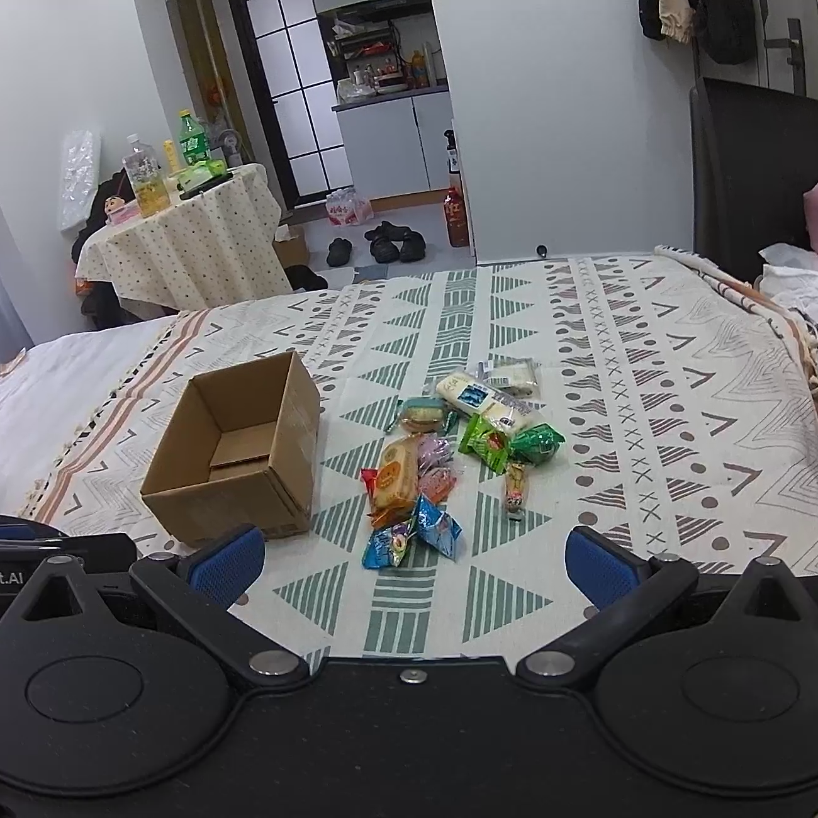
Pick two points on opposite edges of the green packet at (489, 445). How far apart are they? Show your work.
Physical span ≈ 5.1 cm
Opposite edges: (465, 431), (508, 456)
Span in the image = √((508 - 465)² + (456 - 431)²) = 50 px
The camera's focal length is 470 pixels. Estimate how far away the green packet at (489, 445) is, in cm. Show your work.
Distance = focal length × physical span / span in the image = 470 × 5.1 / 50 = 47.9 cm
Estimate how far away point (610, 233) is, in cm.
160.3
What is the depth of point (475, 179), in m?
1.606
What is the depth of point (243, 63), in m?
2.530
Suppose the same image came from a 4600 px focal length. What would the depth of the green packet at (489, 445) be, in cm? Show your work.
Distance = focal length × physical span / span in the image = 4600 × 5.1 / 50 = 469.2 cm
